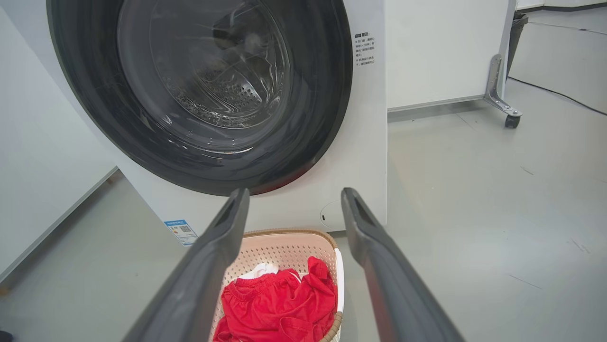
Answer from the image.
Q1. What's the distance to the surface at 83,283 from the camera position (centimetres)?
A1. Depth: 76.4 centimetres.

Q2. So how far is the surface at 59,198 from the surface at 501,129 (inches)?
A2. Close to 71.1 inches.

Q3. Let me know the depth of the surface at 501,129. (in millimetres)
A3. 879 millimetres from the camera.

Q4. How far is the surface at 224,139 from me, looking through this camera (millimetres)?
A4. Maybe 489 millimetres.

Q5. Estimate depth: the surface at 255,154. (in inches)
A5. 18.5 inches from the camera.

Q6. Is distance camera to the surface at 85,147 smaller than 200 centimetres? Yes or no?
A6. Yes

